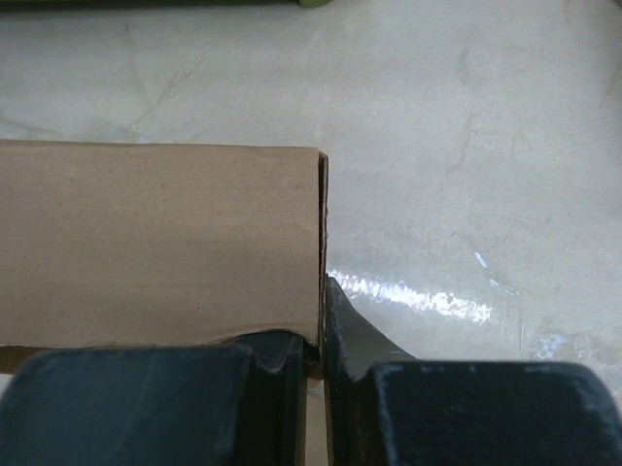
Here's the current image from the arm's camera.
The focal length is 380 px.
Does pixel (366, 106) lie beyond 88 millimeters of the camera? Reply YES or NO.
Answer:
YES
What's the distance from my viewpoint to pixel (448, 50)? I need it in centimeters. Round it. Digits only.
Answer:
23
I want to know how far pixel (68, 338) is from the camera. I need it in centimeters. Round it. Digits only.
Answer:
9
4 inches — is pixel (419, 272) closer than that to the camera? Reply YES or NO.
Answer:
NO
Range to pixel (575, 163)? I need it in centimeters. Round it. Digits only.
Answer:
22
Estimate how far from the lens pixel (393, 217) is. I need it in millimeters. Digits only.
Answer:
209
